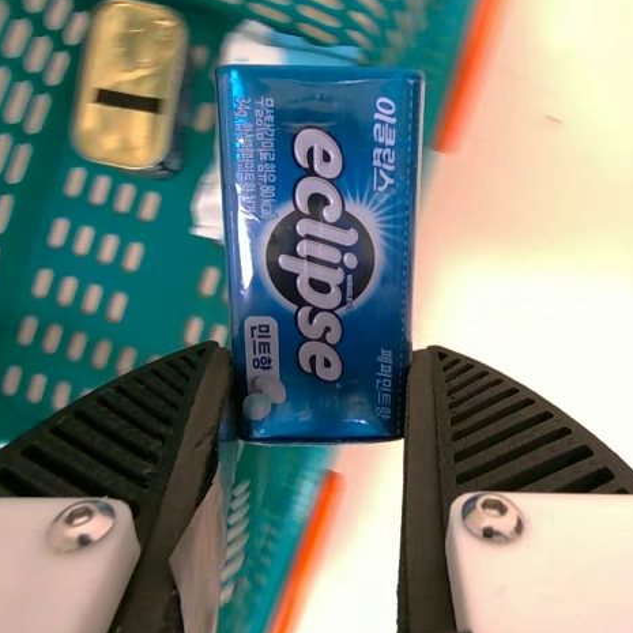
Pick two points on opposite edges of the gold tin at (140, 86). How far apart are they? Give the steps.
Actual size ~ 6.2 cm
Endpoints: (78, 81), (179, 90)
Apparent size = sqrt((179 - 78)**2 + (90 - 81)**2) = 101 px
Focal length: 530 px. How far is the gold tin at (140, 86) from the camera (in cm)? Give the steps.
Depth = focal length * actual size / apparent size = 530 * 6.2 / 101 = 32.5 cm
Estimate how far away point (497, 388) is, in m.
0.105
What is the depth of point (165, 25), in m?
0.324
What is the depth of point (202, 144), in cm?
37.7
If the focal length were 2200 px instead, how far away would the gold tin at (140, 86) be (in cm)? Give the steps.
Depth = focal length * actual size / apparent size = 2200 * 6.2 / 101 = 135.0 cm
